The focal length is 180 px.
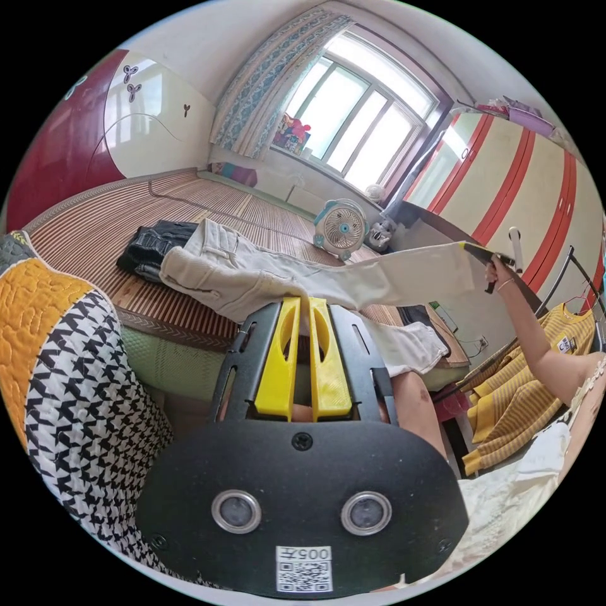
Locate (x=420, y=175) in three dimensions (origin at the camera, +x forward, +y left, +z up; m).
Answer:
(1.409, -1.294, 1.473)

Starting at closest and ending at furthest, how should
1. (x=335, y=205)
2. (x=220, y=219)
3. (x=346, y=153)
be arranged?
(x=220, y=219) < (x=335, y=205) < (x=346, y=153)

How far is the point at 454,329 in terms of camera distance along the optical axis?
143.5 cm

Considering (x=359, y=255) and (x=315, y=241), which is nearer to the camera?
(x=315, y=241)

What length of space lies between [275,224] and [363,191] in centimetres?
184.1

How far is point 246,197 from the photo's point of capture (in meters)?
1.22

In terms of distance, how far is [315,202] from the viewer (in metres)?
1.89

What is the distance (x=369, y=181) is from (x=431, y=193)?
1119 mm

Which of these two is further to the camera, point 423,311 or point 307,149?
point 307,149

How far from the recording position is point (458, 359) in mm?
956

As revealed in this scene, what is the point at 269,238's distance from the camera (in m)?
0.81

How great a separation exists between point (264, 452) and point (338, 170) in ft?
8.72

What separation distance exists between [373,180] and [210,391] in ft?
9.60

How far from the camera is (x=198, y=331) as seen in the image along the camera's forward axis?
0.33m

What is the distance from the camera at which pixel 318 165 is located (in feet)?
5.26

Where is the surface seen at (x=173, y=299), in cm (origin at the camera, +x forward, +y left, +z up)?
(33.9, 29.8, 1.7)

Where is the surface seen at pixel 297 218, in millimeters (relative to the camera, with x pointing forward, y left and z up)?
(1441, 67, 773)

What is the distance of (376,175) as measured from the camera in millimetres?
2040

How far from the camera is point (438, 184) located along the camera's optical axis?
1196 millimetres

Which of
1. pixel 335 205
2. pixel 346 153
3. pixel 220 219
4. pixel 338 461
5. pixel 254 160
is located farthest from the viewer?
pixel 346 153

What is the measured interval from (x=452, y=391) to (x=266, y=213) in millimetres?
1626

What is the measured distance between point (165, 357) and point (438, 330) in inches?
59.21

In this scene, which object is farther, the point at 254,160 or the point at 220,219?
the point at 254,160
